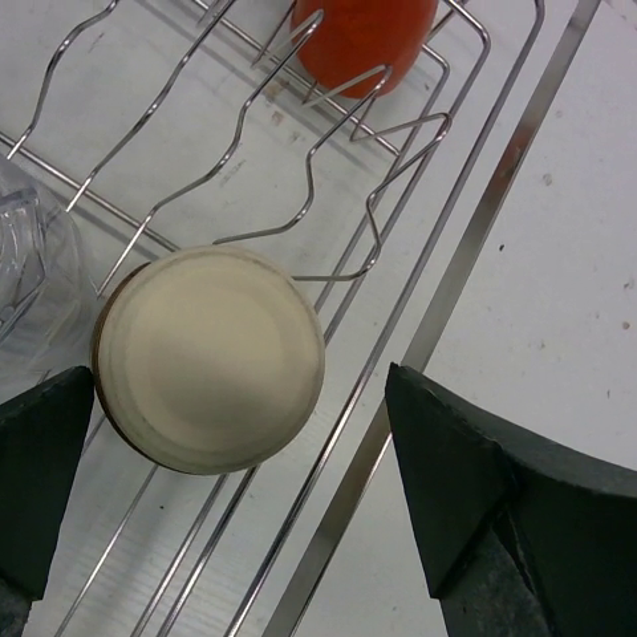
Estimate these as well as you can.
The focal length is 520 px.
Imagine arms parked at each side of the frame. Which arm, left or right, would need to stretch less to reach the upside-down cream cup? Left.
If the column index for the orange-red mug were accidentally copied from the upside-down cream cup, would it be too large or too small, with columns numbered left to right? Too small.
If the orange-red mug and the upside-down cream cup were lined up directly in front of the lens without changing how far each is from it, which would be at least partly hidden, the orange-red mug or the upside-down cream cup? The orange-red mug.
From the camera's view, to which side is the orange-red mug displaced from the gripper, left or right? Right.
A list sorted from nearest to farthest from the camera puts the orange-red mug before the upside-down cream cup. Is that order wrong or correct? Wrong.
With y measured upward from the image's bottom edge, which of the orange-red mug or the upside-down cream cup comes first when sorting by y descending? The orange-red mug.
